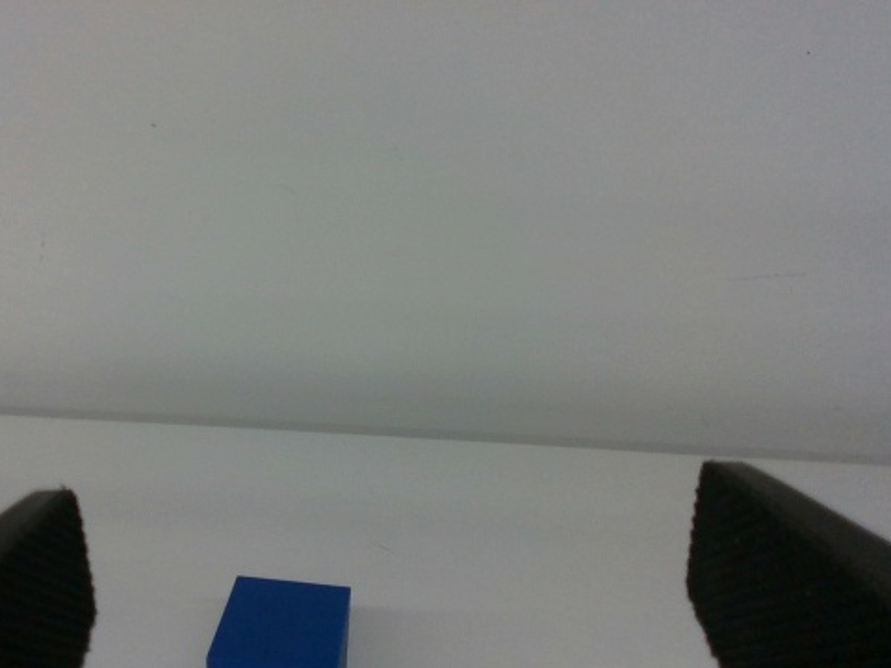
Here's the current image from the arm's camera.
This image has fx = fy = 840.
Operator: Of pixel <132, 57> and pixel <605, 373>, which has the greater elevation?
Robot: pixel <132, 57>
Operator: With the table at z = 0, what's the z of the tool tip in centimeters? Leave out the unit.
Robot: 21.1
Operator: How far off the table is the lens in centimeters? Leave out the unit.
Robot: 28.3
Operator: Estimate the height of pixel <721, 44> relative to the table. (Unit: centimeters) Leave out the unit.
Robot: 28.1
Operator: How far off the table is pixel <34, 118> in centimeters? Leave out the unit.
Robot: 20.4
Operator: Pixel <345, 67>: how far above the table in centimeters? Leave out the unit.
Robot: 25.2
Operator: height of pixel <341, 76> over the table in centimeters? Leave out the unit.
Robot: 24.5
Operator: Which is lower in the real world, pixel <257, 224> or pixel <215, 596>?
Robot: pixel <215, 596>
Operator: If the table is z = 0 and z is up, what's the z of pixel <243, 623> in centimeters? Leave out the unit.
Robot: 2.6
